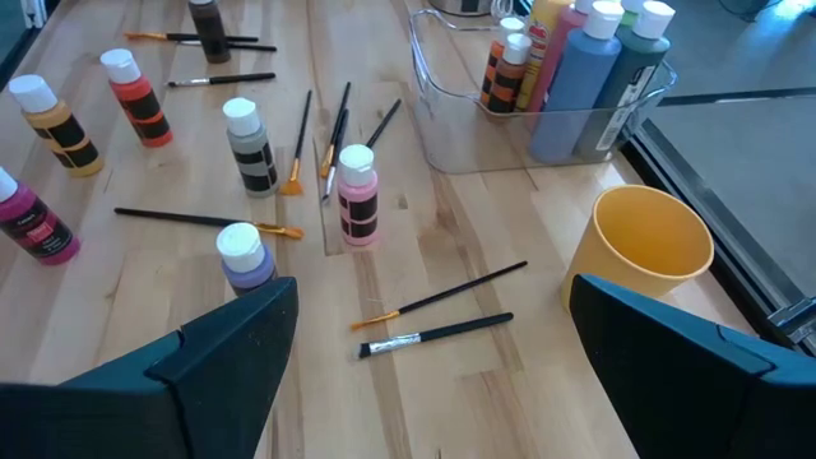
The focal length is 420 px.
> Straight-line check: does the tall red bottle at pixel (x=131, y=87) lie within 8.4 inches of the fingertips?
No.
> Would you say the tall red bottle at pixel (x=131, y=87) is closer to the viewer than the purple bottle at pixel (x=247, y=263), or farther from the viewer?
Farther.
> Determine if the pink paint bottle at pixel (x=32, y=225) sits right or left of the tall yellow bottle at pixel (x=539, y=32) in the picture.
Left.
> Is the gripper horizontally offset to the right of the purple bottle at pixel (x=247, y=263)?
Yes.
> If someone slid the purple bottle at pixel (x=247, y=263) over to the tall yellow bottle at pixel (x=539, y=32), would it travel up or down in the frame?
Up.
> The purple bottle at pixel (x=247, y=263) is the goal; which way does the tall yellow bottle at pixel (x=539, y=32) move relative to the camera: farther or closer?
Closer.
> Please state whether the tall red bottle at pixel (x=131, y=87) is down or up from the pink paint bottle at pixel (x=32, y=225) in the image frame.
Up.
